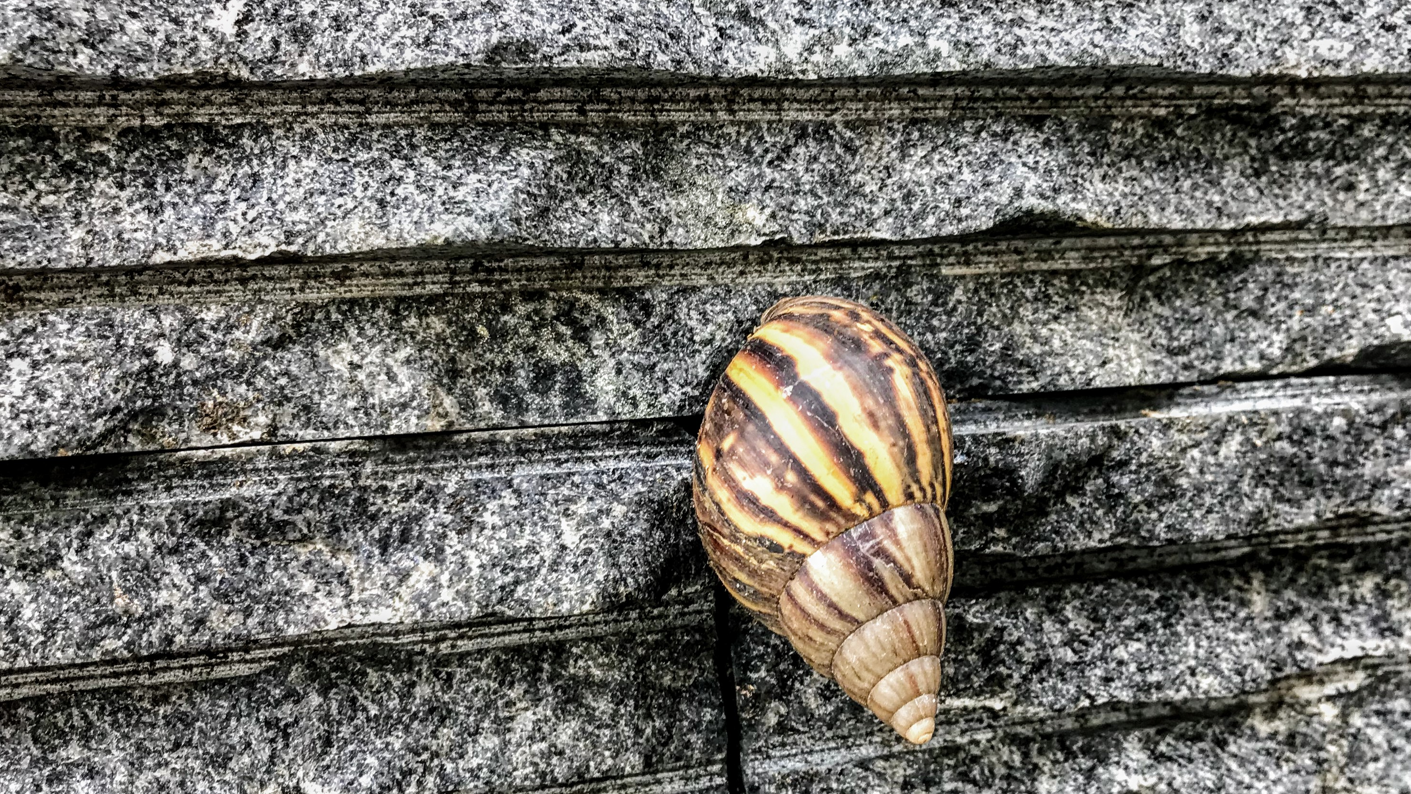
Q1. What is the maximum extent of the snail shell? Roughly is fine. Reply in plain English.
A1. Measured end to end, the snail shell is approximately 7 centimetres.

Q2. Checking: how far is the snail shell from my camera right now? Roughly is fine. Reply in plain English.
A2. From the viewpoint of this photo, the snail shell is 20 centimetres away.

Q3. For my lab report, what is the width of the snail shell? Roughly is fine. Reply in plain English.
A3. Measured across, the snail shell comes to 4 centimetres.

